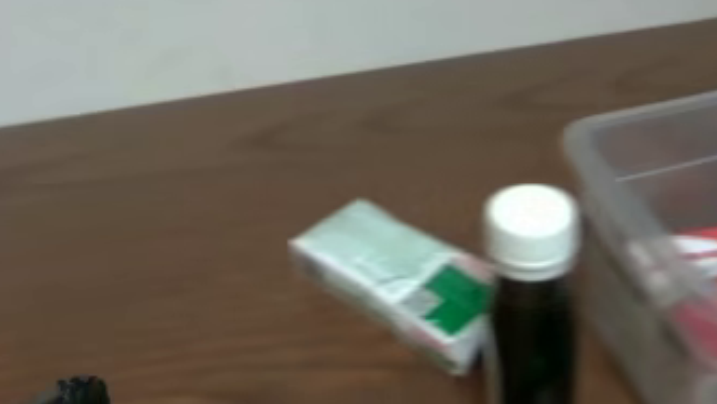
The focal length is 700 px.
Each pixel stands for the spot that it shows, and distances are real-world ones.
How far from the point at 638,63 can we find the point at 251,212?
346 mm

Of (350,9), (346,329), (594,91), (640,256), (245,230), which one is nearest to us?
(640,256)

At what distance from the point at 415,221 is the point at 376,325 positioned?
0.09 meters

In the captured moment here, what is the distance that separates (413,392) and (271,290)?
10.9 centimetres

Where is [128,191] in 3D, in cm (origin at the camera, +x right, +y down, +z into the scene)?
(-15.7, -0.8, 50.3)

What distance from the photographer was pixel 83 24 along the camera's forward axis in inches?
22.84

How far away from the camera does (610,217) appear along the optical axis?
0.837ft

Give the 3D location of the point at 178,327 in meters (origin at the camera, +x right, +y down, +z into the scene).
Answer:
(-0.091, 0.064, 0.376)

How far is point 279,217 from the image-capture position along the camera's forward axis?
448 millimetres

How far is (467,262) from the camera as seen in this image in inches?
13.28

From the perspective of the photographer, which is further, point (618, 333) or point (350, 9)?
point (350, 9)

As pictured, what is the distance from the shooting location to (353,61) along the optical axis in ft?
2.02

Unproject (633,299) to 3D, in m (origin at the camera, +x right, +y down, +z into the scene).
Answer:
(0.103, 0.036, 0.256)

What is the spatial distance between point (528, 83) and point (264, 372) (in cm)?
33.8

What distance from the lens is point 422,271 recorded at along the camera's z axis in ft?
1.11

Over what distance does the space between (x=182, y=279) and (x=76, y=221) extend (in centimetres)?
11.2

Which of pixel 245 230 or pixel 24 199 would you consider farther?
pixel 24 199

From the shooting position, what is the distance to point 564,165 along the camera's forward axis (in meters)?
0.45

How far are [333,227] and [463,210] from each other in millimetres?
90

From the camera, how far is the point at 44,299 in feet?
1.35

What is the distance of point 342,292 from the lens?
360 millimetres

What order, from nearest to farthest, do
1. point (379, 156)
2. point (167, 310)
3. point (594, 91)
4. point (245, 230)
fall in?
point (167, 310)
point (245, 230)
point (379, 156)
point (594, 91)

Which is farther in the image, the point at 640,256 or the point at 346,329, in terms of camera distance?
the point at 346,329
